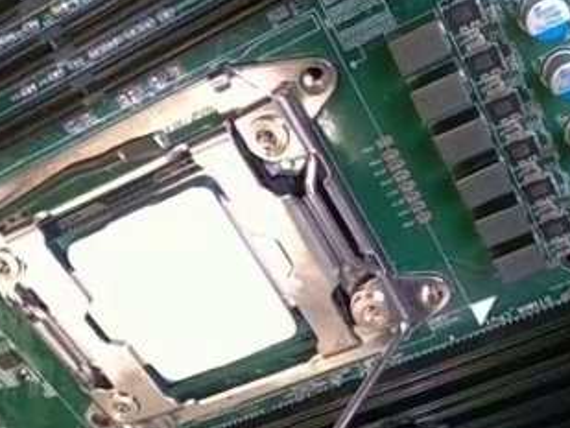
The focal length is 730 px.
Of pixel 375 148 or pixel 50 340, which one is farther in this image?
pixel 50 340

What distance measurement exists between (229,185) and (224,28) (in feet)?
0.101

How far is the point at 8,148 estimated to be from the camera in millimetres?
159

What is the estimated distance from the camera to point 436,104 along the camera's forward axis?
136 mm

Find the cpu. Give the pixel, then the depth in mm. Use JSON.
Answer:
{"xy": [179, 283], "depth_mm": 161}

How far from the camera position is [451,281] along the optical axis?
16.2 cm

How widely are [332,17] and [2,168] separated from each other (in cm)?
7.9

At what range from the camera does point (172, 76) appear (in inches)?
5.77

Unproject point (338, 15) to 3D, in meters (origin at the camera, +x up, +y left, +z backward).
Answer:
(0.037, -0.010, -0.137)

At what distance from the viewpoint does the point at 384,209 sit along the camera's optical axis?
6.12 inches

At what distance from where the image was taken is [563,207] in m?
0.150

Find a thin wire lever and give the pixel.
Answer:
[345, 416]

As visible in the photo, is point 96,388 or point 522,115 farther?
point 96,388

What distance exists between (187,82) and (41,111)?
31mm

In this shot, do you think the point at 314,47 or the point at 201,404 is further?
the point at 201,404

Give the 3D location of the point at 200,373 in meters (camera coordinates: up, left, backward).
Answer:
(-0.038, 0.020, -0.175)

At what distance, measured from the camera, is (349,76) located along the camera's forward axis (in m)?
0.143

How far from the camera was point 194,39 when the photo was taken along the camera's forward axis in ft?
0.463

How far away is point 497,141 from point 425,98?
0.020 m
